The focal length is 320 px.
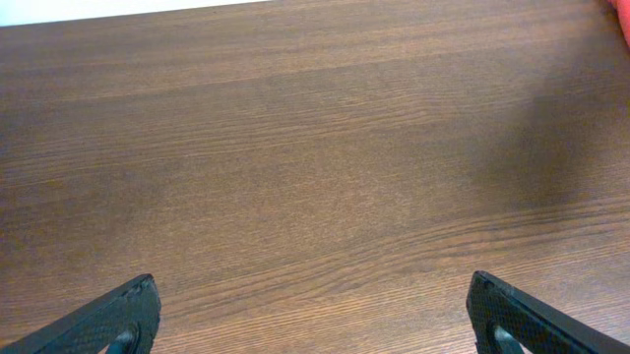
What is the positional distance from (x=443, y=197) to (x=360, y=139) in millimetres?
113

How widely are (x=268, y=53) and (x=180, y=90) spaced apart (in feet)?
0.408

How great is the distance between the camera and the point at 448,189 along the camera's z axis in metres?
0.353

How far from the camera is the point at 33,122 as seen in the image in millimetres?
368

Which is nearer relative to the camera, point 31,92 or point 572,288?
point 572,288

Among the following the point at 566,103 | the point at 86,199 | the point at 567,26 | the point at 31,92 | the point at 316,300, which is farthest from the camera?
the point at 567,26

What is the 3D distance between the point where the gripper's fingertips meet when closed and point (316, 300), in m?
0.218

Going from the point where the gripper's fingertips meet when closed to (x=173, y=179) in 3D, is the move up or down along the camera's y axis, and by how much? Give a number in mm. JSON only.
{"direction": "up", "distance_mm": 32}

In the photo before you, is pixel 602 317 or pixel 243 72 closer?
pixel 602 317

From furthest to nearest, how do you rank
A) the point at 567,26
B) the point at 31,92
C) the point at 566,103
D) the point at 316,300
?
1. the point at 567,26
2. the point at 566,103
3. the point at 31,92
4. the point at 316,300

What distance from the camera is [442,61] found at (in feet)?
1.436

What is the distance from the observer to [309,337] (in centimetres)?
28.4

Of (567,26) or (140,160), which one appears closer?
(140,160)

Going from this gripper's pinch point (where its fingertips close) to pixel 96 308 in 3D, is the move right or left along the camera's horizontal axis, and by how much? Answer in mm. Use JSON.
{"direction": "left", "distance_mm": 49}

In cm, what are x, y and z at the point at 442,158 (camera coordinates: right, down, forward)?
(14.6, -2.2, 37.0)

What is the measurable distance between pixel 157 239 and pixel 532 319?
1.057 feet

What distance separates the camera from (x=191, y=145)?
1.192ft

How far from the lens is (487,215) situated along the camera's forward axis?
342 mm

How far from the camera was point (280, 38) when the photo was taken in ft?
1.452

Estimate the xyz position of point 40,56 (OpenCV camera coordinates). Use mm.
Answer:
(-357, -158, 411)

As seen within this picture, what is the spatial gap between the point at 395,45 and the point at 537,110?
0.205m

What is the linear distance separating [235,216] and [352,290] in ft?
0.452

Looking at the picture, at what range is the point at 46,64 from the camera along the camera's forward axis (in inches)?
15.96

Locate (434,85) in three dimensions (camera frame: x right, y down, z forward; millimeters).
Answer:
(156, -122, 418)

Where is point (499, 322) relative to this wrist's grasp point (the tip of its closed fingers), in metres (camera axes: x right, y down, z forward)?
(0.047, 0.003, -0.015)

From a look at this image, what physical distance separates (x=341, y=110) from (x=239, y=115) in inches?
4.84

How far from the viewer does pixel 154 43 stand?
1.405 feet
